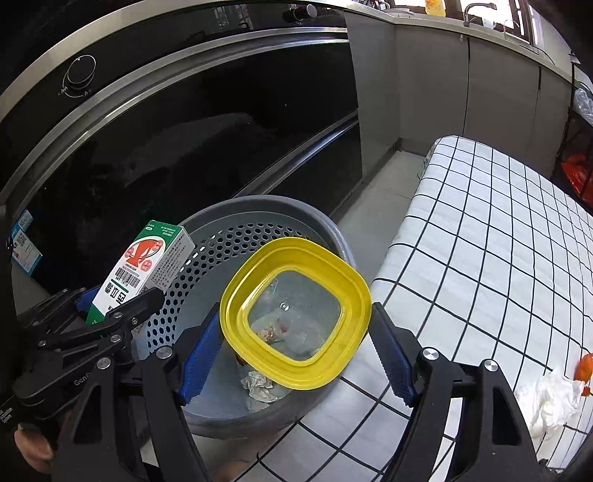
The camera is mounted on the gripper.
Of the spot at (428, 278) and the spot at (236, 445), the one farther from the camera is the spot at (428, 278).
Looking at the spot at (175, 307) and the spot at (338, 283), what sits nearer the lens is the spot at (338, 283).
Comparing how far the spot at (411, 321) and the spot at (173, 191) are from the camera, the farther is the spot at (173, 191).
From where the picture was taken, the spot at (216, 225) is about 29.6 centimeters away.
